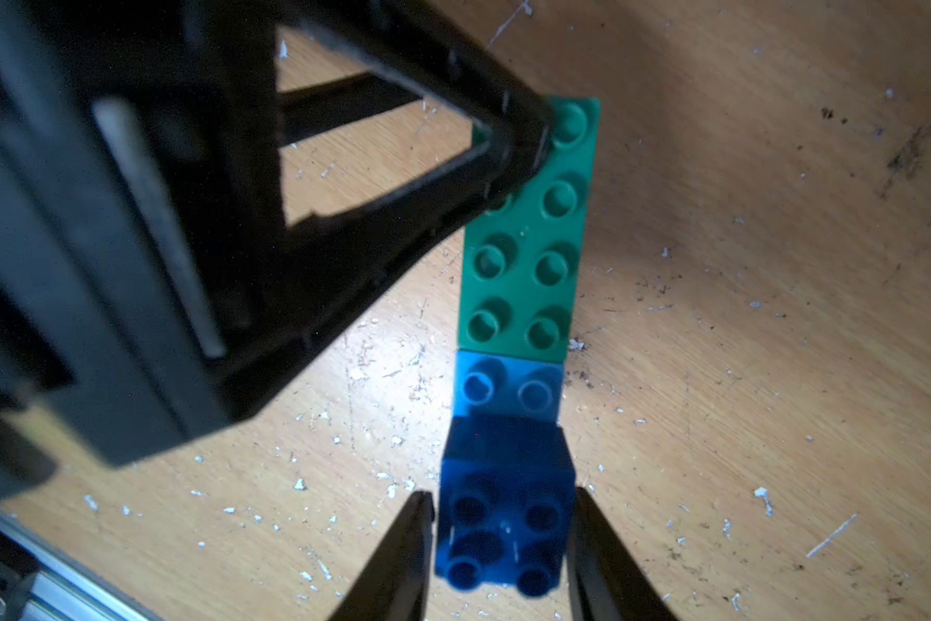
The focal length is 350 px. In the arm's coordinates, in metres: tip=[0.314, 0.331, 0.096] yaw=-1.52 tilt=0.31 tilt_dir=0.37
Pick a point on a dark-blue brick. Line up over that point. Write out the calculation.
Dark-blue brick: pixel (504, 519)
Where the gripper would land: (488, 510)
Gap right in the image ≈ 0.004 m
Gap up in the image ≈ 0.006 m (measured parallel to the ground, though from here the point appears below the landing spot)
Image right, in the arm's axes = (cos(yaw), sin(yaw)) = (cos(-1.52), sin(-1.52)) = (0.051, -0.999)
Image up, in the arm's axes = (-sin(yaw), cos(yaw)) = (0.999, 0.051)
Move = gap right × image right + gap up × image up = 0.004 × (0.051, -0.999) + 0.006 × (0.999, 0.051) = (0.006, -0.004) m
New position = tip + move = (0.314, 0.331) + (0.006, -0.004) = (0.320, 0.327) m
Distance to move = √(0.006² + (-0.004)²) = 0.007 m
Lined up before the move (within 0.02 m)? 0.007 < 0.02, so yes
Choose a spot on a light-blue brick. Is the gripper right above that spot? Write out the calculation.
Light-blue brick: pixel (507, 385)
Where the gripper would land: (488, 510)
Gap right in the image ≈ 0.005 m
Gap up in the image ≈ 0.031 m
Image right, in the arm's axes = (cos(yaw), sin(yaw)) = (cos(-1.52), sin(-1.52)) = (0.051, -0.999)
Image up, in the arm's axes = (-sin(yaw), cos(yaw)) = (0.999, 0.051)
Move = gap right × image right + gap up × image up = 0.005 × (0.051, -0.999) + 0.031 × (0.999, 0.051) = (0.031, -0.003) m
New position = tip + move = (0.314, 0.331) + (0.031, -0.003) = (0.345, 0.328) m
Distance to move = √(0.031² + (-0.003)²) = 0.031 m
Lined up (within 0.02 m)? 0.031 ≥ 0.02, so no
